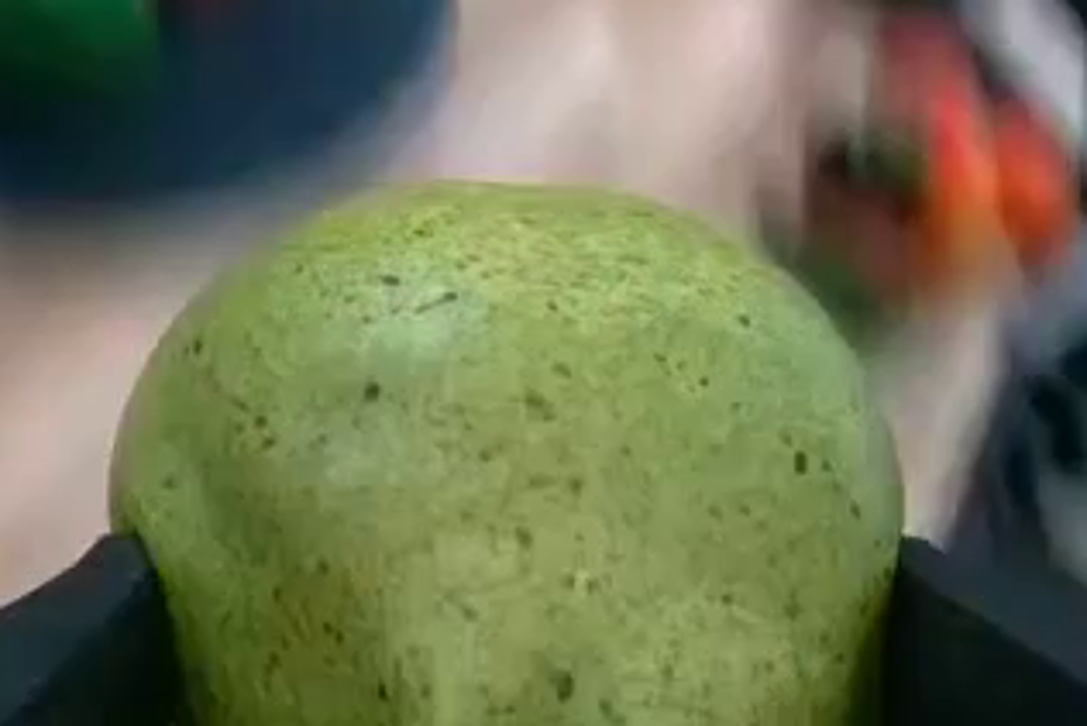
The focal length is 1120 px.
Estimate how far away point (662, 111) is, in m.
0.567
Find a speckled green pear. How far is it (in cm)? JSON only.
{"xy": [507, 473], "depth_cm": 8.4}
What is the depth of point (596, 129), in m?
0.539
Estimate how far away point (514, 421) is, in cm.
8.6
